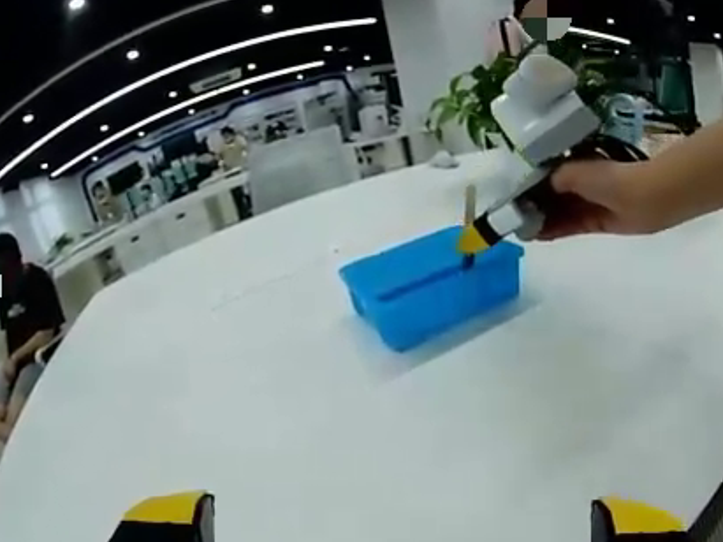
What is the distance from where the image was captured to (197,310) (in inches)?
22.70

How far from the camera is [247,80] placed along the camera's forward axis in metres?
4.541

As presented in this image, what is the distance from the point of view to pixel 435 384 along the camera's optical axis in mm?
294

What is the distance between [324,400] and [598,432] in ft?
0.744

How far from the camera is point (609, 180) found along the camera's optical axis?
0.717 ft

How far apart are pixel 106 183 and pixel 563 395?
5669 mm

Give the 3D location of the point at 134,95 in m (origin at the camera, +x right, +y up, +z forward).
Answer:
(-3.271, 2.569, 4.158)

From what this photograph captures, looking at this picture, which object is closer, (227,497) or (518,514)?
(518,514)

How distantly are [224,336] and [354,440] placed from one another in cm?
27.7

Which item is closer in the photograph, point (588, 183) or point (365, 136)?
point (588, 183)

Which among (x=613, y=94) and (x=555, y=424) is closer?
(x=555, y=424)

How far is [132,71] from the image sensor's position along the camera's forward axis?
3.312 meters

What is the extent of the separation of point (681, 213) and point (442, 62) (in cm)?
318.0

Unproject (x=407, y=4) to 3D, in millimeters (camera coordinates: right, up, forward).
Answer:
(337, 2564, 2863)

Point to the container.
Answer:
[430, 285]

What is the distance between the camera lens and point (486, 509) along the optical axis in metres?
0.181

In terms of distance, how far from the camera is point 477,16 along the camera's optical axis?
8.149 feet

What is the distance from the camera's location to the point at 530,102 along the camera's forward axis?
0.771 feet
